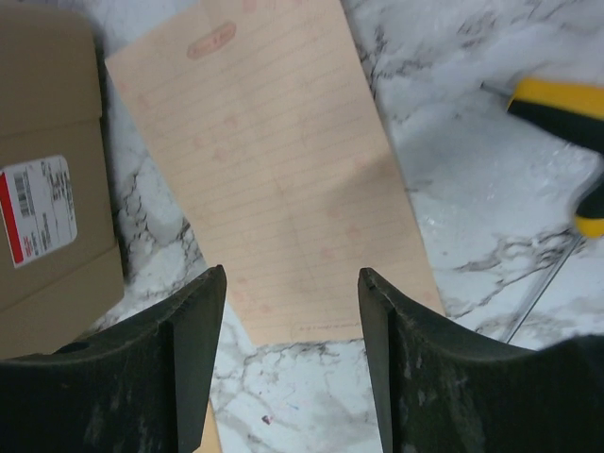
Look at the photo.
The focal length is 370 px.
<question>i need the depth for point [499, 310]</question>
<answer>approximately 19.4 cm</answer>
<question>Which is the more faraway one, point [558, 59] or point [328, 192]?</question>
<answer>point [328, 192]</answer>
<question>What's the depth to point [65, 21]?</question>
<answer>approximately 19.0 cm</answer>
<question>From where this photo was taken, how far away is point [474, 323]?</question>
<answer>approximately 20.3 cm</answer>
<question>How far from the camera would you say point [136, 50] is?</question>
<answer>approximately 21.0 cm</answer>
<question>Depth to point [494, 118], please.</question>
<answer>approximately 16.0 cm</answer>
